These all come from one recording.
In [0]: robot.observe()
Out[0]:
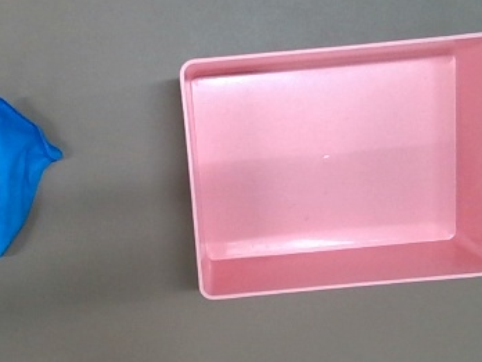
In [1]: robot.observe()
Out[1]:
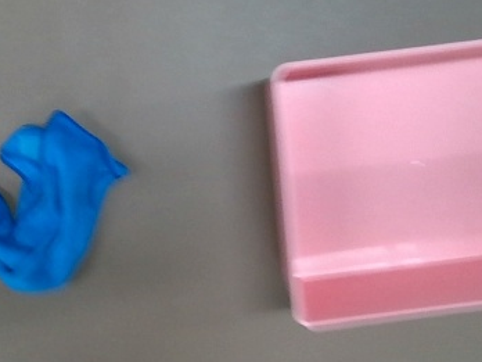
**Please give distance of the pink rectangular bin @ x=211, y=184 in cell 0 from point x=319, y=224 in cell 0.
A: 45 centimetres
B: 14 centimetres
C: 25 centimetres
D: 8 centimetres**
B

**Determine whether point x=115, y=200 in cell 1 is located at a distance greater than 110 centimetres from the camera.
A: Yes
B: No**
B

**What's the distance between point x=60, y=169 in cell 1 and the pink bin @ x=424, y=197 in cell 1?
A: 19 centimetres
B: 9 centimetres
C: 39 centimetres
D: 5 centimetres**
C

